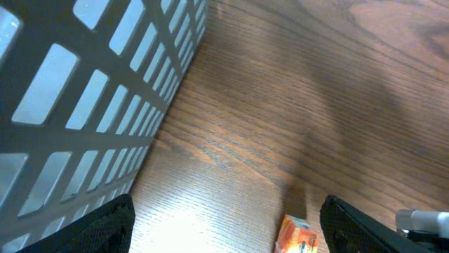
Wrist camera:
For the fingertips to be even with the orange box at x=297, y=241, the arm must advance eight centimetres.
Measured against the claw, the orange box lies right.
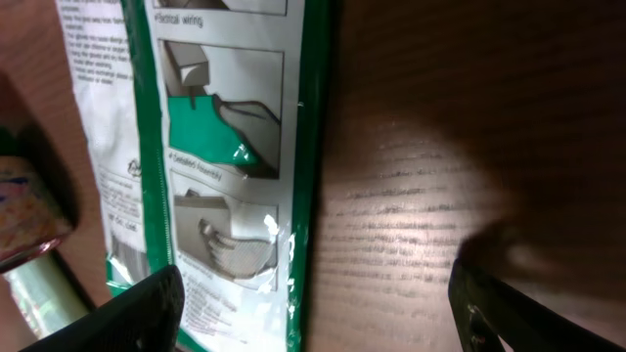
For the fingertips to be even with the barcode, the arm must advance six centimetres.
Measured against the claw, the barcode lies left.
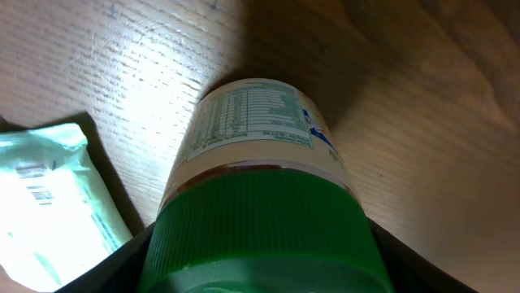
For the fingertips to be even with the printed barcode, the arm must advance three centimetres.
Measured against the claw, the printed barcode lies left.
